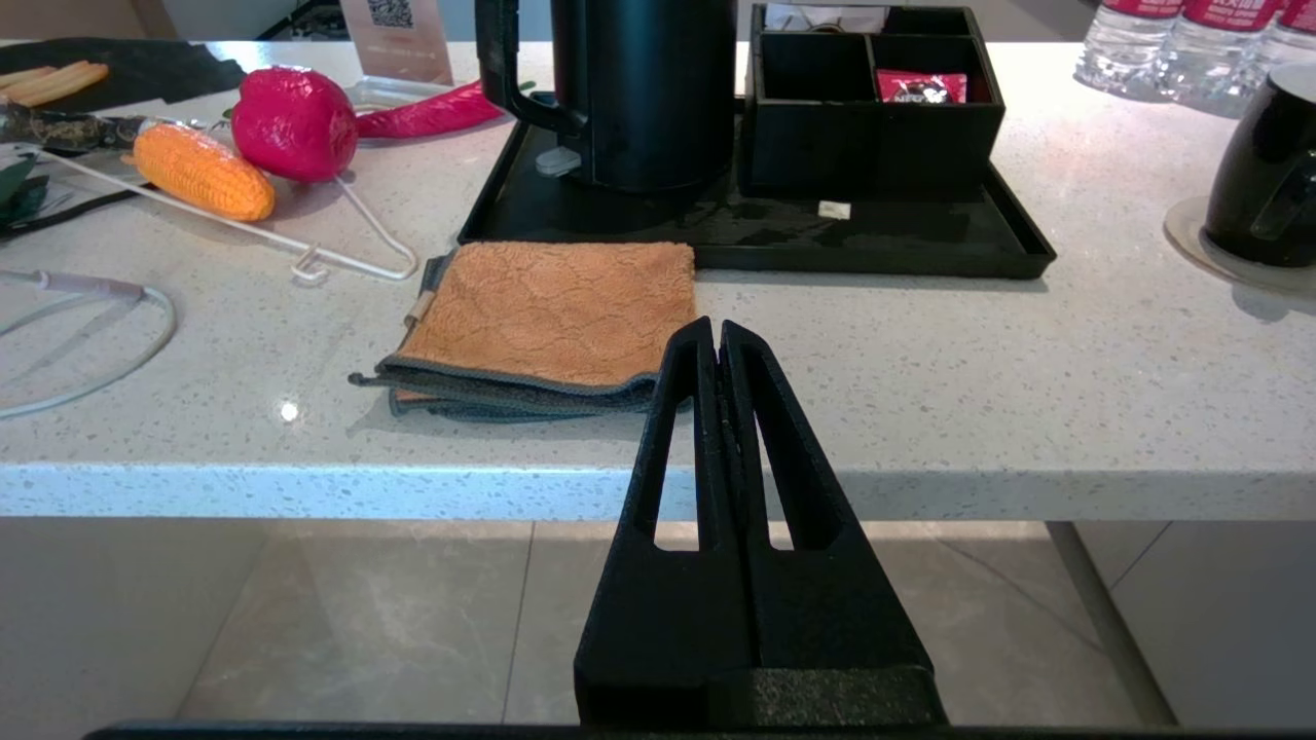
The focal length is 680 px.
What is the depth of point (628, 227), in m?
0.446
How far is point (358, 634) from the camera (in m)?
1.151
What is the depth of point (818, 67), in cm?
50.7
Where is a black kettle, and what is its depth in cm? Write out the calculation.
Location: (642, 111)
Endpoints: (487, 96), (733, 96)
Size in pixels = 733 − 487 = 246 px
Actual size ≈ 16.8 cm
Depth = focal length × actual size ÷ size in pixels = 680 × 16.8 ÷ 246 = 46.4 cm
